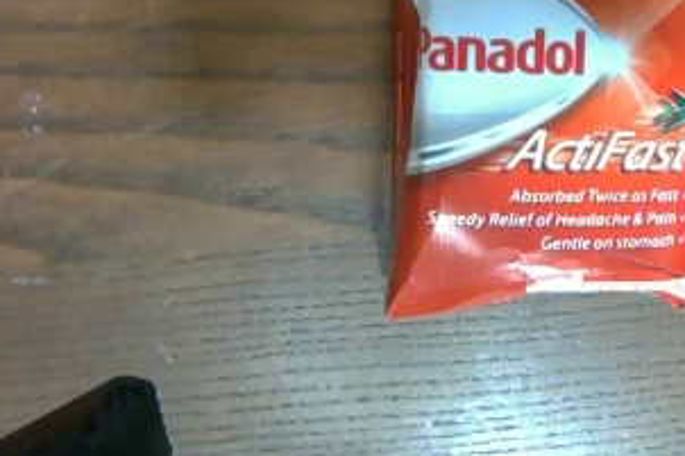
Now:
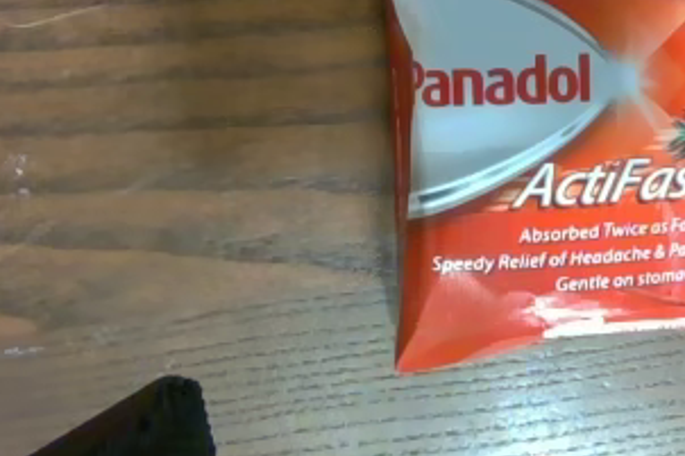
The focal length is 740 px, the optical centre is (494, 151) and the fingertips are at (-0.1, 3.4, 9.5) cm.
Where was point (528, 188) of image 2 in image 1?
[520, 151]
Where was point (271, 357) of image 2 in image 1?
[264, 300]
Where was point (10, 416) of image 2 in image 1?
[14, 341]
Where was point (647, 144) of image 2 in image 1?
[633, 118]
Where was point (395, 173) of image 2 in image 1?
[395, 132]
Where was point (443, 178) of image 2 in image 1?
[442, 137]
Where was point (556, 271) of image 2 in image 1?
[542, 230]
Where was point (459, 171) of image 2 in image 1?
[458, 132]
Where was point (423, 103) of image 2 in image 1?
[428, 66]
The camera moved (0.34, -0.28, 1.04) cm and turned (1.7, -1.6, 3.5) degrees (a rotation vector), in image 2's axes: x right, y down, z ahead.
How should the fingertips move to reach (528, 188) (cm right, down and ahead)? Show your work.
Same point in image 1: (520, 151)
Lens distortion: small
Corrected for the turn = (520, 151) rotated by (-1.7, 1.6, -3.5) degrees = (541, 171)
Disparity in y = 171 - 188 = -17 px
Pixels from centre = 171 - 151 = 20 px
Depth = (focal length * move down - pixels from centre * move ahead) / disparity = (740 * (-0.28) - 20 * 1.04) / (-17) = (-207.2 - 20.8) / (-17) = -228 / (-17) = 13.4 cm
Right of the camera = (x - centre x) * depth / focal length = (528 - 494) * 13.4 / 740 = 0.6 cm
Down from the camera = (y - centre y) * depth / focal length = (188 - 151) * 13.4 / 740 = 0.7 cm
From the fingertips = (right, down, depth) - fingertips = (0.6, 0.7, 13.4) - (-0.1, 3.4, 9.5) = (0.7, -2.7, 3.9) cm
Between the fingers? no
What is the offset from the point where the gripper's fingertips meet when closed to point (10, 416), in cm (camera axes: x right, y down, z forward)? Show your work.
Same point in image 1: (14, 341)
Lens distortion: small
Corrected for the turn = (14, 341) rotated by (-1.7, 1.6, -3.5) degrees = (52, 389)
Disparity in x = 52 - 10 = 42 px
Pixels from centre = 52 - 494 = -442 px
Depth = (focal length * move right - pixels from centre * move ahead) / disparity = (740 * 0.34 - (-442) * 1.04) / 42 = (251.6 - (-459.68)) / 42 = 711.28 / 42 = 16.9 cm
Right of the camera ≈ -11.2 cm
Down from the camera ≈ 6.2 cm
From the fingertips = (right, down, depth) - fingertips = (-11.2, 6.2, 16.9) - (-0.1, 3.4, 9.5) = (-11.1, 2.8, 7.4) cm
Between the fingers? no
